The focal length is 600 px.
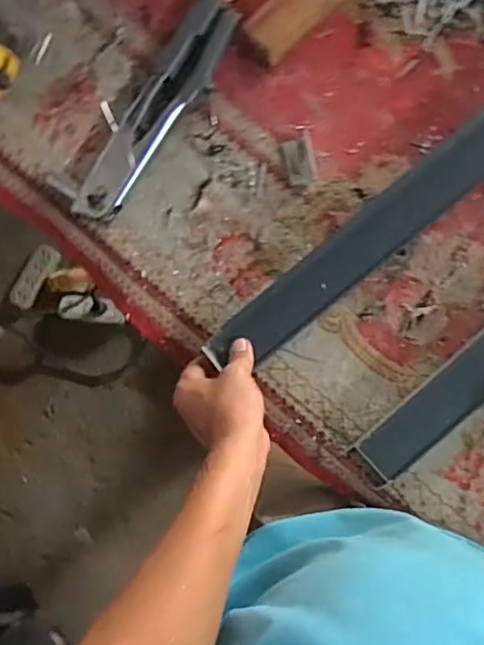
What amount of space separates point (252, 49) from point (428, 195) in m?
0.221

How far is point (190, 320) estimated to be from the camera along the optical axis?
0.611m

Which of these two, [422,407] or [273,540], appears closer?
[273,540]

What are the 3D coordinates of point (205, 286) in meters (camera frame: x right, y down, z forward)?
(-0.037, -0.034, 0.608)

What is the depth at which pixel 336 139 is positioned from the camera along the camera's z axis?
23.67 inches

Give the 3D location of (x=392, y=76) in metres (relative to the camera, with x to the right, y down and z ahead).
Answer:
(0.145, -0.234, 0.602)

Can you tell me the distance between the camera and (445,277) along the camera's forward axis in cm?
58.2

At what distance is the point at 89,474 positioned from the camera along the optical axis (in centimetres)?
139.4

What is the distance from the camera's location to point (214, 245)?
0.610 m

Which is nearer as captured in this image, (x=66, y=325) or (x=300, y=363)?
(x=300, y=363)

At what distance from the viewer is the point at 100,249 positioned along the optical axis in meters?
0.627

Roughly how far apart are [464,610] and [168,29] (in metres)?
0.589

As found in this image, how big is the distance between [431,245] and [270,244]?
0.155 m

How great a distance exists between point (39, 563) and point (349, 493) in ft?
3.592

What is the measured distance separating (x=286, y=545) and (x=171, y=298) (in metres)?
0.269

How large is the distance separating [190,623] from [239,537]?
9.1 centimetres

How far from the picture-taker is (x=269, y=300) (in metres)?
0.577

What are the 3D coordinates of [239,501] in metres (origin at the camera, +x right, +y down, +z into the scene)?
(-0.002, 0.141, 0.455)

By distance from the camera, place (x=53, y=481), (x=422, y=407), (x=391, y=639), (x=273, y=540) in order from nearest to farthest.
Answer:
(x=391, y=639) → (x=273, y=540) → (x=422, y=407) → (x=53, y=481)

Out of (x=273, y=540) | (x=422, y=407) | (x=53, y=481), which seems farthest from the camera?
(x=53, y=481)

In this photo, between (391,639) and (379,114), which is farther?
(379,114)

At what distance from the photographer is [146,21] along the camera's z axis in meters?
0.638

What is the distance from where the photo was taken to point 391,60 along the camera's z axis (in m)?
0.604
